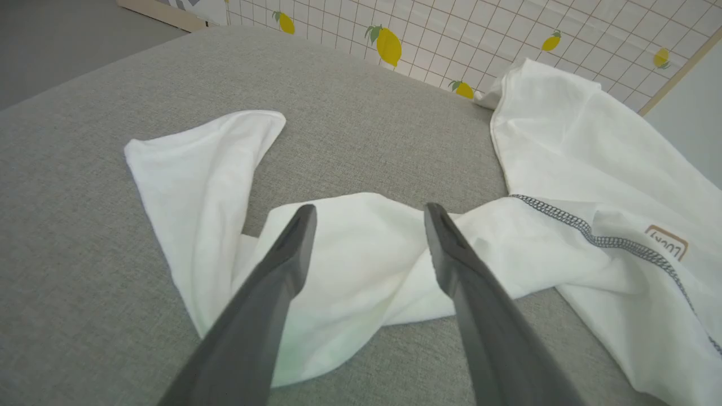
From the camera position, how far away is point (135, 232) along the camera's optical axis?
14.3cm

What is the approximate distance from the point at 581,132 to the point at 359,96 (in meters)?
0.22

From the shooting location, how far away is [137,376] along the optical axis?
4.17 inches

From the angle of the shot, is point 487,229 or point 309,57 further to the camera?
point 309,57

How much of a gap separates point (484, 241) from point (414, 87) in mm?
219

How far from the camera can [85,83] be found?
222 millimetres

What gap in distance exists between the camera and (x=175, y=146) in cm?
17.9

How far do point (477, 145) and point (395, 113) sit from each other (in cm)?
8.3

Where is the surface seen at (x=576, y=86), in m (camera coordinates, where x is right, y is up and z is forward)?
(0.201, 0.098, 0.248)

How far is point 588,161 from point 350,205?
0.24 meters

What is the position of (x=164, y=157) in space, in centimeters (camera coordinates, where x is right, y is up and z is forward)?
(-12.3, 2.2, 17.3)

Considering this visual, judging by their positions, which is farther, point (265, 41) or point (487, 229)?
point (265, 41)

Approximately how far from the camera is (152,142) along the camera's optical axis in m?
0.18

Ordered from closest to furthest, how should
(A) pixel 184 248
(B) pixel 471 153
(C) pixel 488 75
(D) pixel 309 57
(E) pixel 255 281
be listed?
(E) pixel 255 281, (A) pixel 184 248, (B) pixel 471 153, (D) pixel 309 57, (C) pixel 488 75

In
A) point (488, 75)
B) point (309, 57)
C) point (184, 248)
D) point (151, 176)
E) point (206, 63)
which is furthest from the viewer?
point (488, 75)

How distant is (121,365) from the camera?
4.20 inches

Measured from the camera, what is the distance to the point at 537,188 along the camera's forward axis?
0.722 feet

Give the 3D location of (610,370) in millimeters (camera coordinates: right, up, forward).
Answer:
(135, -96, 139)

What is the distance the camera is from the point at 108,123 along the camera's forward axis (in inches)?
7.55

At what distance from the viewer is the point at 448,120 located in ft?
0.91

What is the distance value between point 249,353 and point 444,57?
2.798 feet

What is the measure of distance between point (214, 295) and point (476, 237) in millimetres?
144
